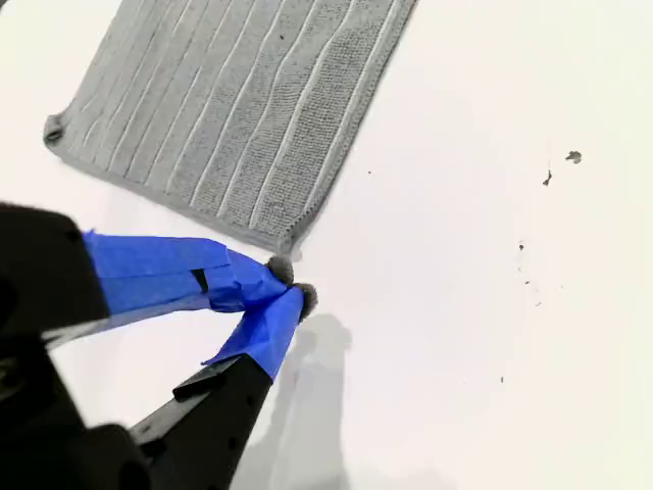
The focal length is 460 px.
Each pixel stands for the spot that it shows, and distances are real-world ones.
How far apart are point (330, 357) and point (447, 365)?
0.138 feet

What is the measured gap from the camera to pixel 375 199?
17.0cm

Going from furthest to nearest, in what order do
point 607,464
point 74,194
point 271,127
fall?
1. point 74,194
2. point 271,127
3. point 607,464

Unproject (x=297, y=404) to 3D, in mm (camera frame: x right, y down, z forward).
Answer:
(-11, 56, 160)

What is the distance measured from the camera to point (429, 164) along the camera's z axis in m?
0.162

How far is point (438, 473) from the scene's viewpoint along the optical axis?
0.127 meters

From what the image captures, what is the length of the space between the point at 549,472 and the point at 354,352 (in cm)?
6.4

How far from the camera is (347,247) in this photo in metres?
0.170

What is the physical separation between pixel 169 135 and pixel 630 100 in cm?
21.2

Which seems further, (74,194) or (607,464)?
(74,194)

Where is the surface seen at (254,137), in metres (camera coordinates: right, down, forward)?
(-0.035, -0.050, 0.214)

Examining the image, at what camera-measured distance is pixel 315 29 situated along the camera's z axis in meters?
0.218

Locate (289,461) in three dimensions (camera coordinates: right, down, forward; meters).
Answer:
(-0.014, 0.073, 0.155)

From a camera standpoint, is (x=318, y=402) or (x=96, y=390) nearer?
(x=318, y=402)

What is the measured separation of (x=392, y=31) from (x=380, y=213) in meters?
0.082

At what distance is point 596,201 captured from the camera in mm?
127

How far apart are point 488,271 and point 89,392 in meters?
0.196

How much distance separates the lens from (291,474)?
0.153 m

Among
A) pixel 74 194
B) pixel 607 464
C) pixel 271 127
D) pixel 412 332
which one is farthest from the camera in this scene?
pixel 74 194

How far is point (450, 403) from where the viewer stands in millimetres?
132

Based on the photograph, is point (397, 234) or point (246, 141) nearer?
point (397, 234)

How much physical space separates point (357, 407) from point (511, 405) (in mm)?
47

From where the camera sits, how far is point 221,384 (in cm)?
9.1
